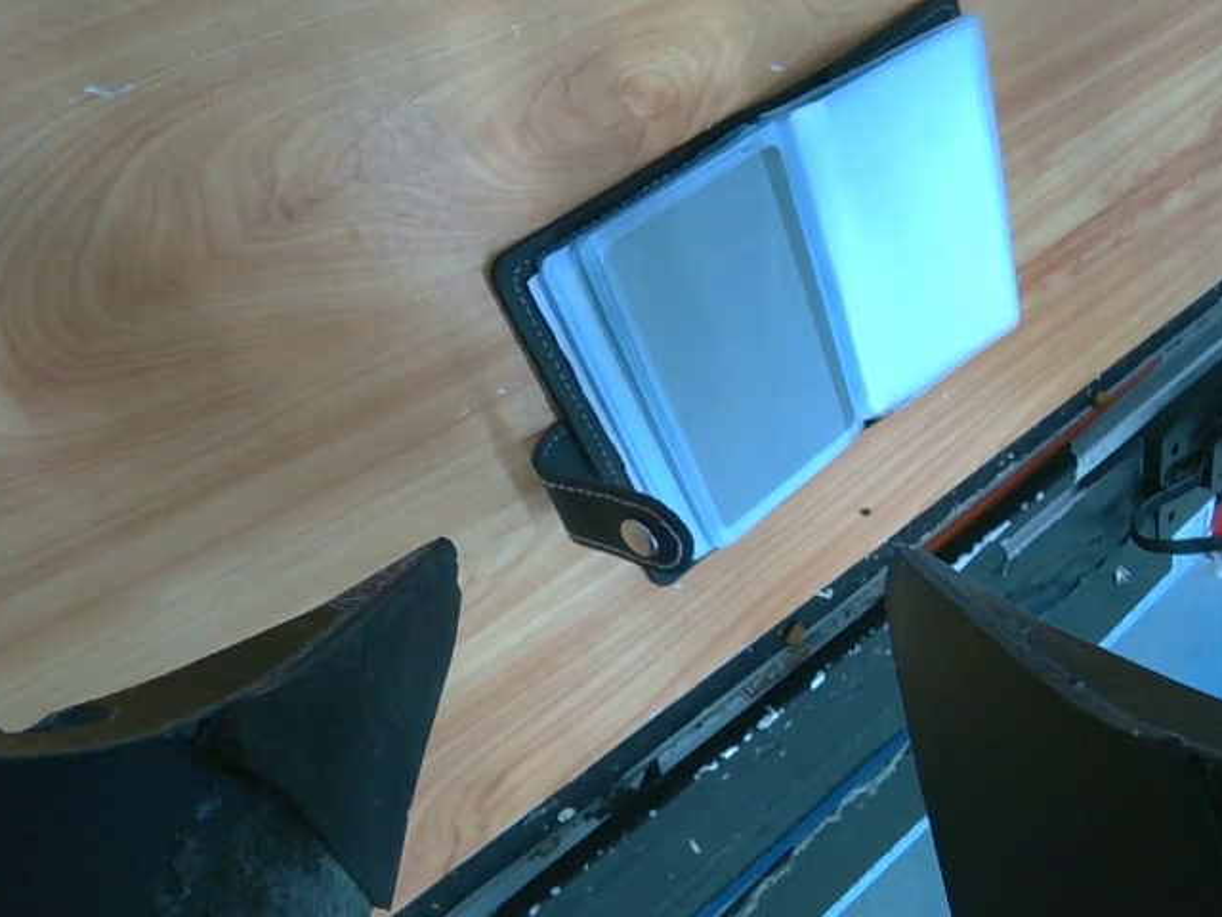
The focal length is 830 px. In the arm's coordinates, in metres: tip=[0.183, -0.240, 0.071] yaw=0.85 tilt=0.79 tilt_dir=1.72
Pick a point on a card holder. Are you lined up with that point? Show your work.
Card holder: at (621, 524)
Going straight down, the gripper lands at: (557, 488)
Gap right in the picture: about 0.009 m
Gap up in the picture: about -0.006 m
Picture right, in the arm's axes = (cos(yaw), sin(yaw)) = (cos(0.85), sin(0.85)) = (0.660, 0.751)
Picture up, in the arm's axes = (-sin(yaw), cos(yaw)) = (-0.751, 0.660)
Move = gap right * picture right + gap up * picture up = 0.009 * (0.660, 0.751) + (-0.006) * (-0.751, 0.660) = (0.010, 0.003) m
Target = tip + move = (0.183, -0.240) + (0.010, 0.003) = (0.193, -0.237) m
Distance to move = sqrt(0.010^2 + 0.003^2) = 0.010 m
Lined up (within 0.02 m)? 0.010 < 0.02, so yes
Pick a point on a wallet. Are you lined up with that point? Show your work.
Wallet: at (757, 297)
Going straight down, the gripper lands at: (557, 488)
Gap right in the picture: about 0.060 m
Gap up in the picture: about 0.039 m
Picture right, in the arm's axes = (cos(yaw), sin(yaw)) = (cos(0.85), sin(0.85)) = (0.660, 0.751)
Picture up, in the arm's axes = (-sin(yaw), cos(yaw)) = (-0.751, 0.660)
Move = gap right * picture right + gap up * picture up = 0.060 * (0.660, 0.751) + 0.039 * (-0.751, 0.660) = (0.010, 0.071) m
Target = tip + move = (0.183, -0.240) + (0.010, 0.071) = (0.193, -0.169) m
Distance to move = sqrt(0.010^2 + 0.071^2) = 0.072 m
Lined up (within 0.02 m)? 0.072 >= 0.02, so no
